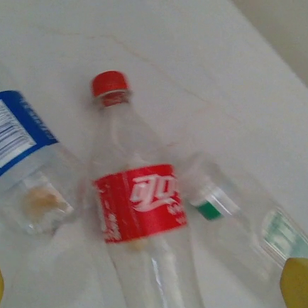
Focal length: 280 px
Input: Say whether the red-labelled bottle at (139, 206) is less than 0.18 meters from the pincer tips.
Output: Yes
